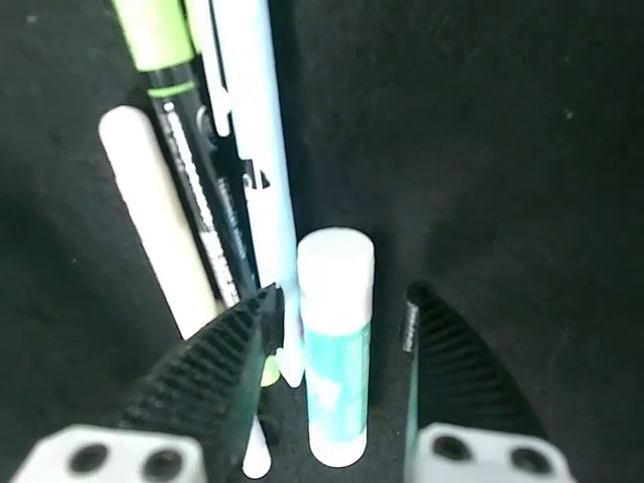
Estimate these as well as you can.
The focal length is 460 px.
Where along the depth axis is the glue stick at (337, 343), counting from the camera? About 12.9 centimeters
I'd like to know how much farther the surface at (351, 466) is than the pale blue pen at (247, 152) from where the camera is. About 8.7 centimeters
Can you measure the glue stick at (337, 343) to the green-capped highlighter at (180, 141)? About 6.8 centimeters
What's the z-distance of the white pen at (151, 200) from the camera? About 11.7 centimeters
